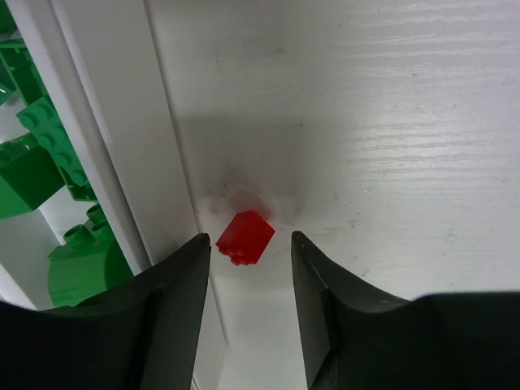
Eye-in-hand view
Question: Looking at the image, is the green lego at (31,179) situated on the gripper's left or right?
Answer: From what I can see, left.

